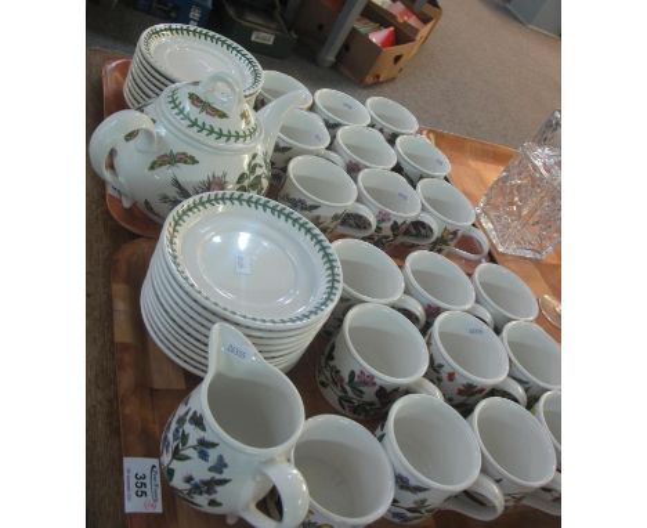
[request] Would you say the white ceramic mug at pixel 436,462 lies more than 1000 mm from where the camera is?
(A) Yes (B) No
[reply] B
[request] Please report the distance between the lens and the surface at 252,366.
(A) 600 mm (B) 417 mm
[reply] A
[request] Tell me the distance from the viewpoint to the surface at 188,188.
(A) 187 mm (B) 362 mm (C) 1359 mm (D) 701 mm
[reply] D
[request] the depth at the surface at 166,380?
(A) 1107 mm (B) 655 mm
[reply] B
[request] Depth of the surface at 261,409 from the viewer?
(A) 617 mm (B) 882 mm
[reply] A
[request] Let me check the distance from the white ceramic mug at pixel 436,462 to the surface at 188,188.
(A) 262 mm (B) 795 mm (C) 456 mm (D) 1384 mm
[reply] A
